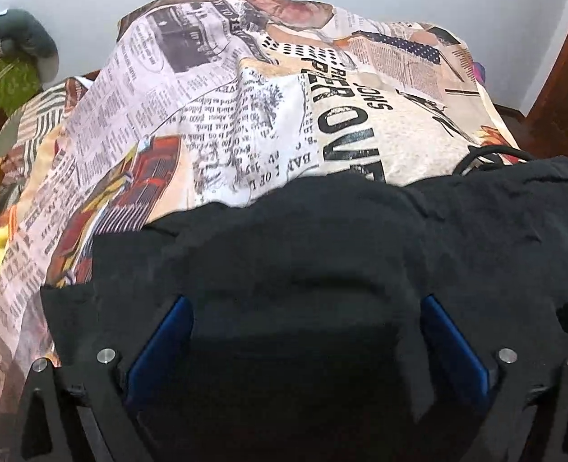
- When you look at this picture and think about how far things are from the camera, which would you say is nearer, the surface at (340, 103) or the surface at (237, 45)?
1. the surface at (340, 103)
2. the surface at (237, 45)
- 1
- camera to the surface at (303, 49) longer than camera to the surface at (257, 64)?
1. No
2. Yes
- 2
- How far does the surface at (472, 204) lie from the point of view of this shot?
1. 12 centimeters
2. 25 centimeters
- 1
